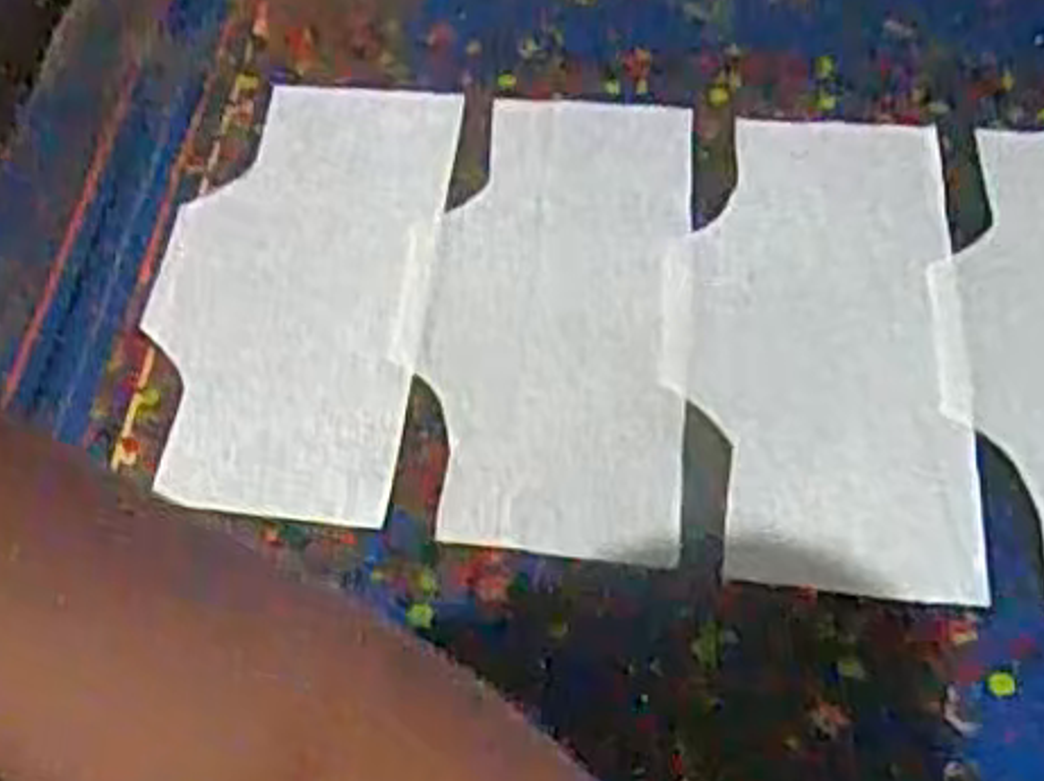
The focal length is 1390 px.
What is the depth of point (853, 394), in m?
0.663
